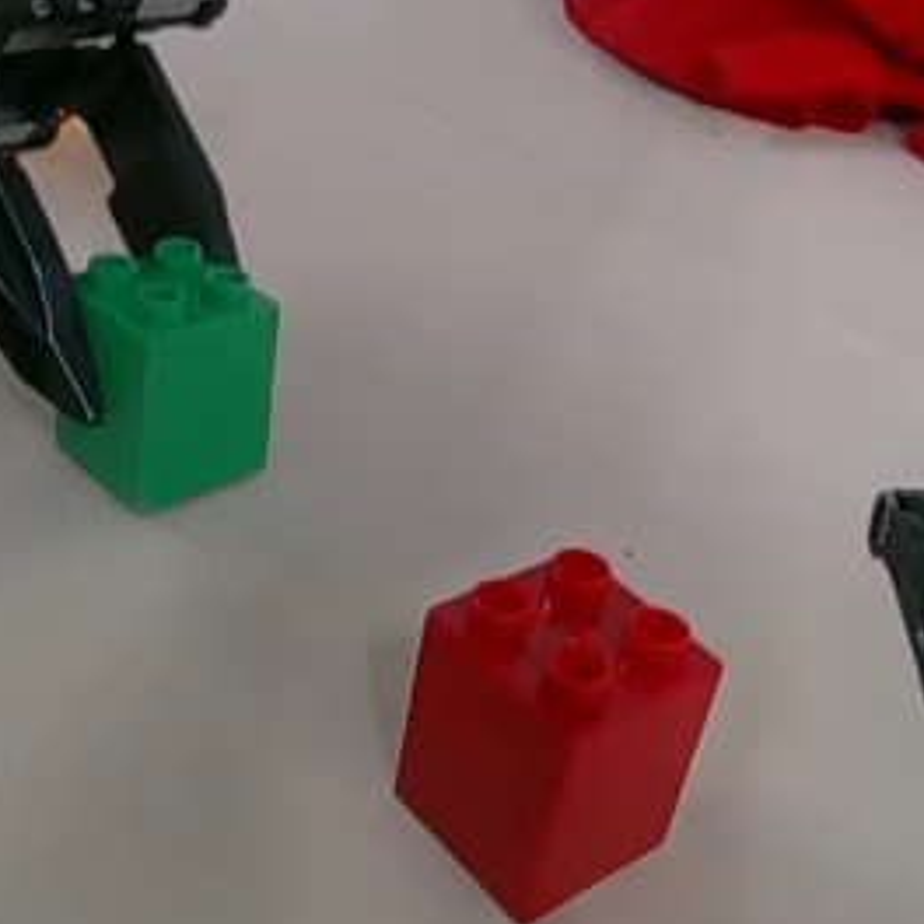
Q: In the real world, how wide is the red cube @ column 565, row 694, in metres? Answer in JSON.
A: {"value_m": 0.048}
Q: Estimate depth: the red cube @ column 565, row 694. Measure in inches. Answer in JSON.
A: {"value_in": 7.2}
